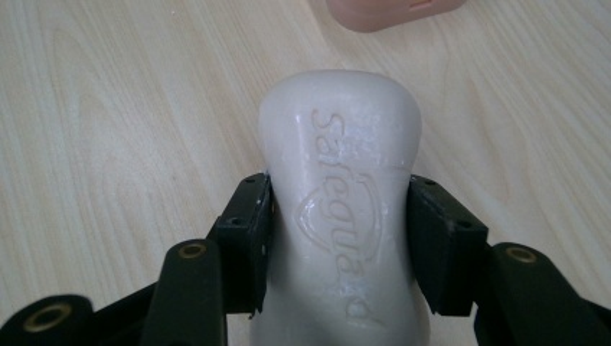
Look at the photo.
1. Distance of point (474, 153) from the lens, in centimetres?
16.3 cm from the camera.
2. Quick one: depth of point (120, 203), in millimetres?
Around 152 mm.
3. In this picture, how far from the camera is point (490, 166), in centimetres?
Somewhere near 16.2 cm.
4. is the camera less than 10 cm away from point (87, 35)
no
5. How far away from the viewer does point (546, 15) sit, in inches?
Somewhere near 7.2 in.
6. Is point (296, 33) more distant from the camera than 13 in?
no
